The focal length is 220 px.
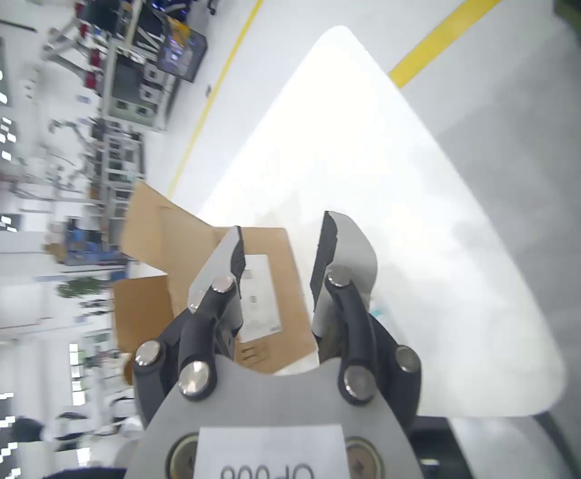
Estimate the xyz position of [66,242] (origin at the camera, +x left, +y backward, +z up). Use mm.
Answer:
(5086, -4974, -268)

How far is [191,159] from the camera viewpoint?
8.609 ft

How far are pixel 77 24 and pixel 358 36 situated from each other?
11.662ft

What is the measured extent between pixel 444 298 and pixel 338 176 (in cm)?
22.0

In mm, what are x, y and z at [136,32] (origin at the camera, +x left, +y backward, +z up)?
(1574, -2216, 2190)

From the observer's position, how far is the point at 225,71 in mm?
1997

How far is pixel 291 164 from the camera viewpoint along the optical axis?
43.4 cm

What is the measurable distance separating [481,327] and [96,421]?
2.484 meters

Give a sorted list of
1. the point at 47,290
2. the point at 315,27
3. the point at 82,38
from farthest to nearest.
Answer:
the point at 47,290 → the point at 82,38 → the point at 315,27

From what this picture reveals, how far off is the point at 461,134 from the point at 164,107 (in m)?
3.681

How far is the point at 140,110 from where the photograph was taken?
3114mm

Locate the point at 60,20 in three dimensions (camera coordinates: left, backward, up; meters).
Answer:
(3.408, -2.869, 3.286)

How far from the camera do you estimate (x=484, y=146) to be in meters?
0.654

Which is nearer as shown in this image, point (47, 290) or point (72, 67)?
point (72, 67)

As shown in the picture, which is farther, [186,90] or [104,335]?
[104,335]

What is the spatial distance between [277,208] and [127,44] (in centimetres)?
319.2

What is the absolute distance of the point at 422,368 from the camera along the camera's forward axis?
9.96 inches

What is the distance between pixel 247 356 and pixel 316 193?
277 mm

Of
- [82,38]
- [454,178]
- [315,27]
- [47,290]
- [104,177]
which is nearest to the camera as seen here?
[454,178]

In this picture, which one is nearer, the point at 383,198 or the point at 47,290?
the point at 383,198

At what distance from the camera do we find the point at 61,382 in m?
5.078

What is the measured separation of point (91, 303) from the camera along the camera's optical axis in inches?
233.78

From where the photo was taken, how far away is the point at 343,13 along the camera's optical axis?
1045 mm
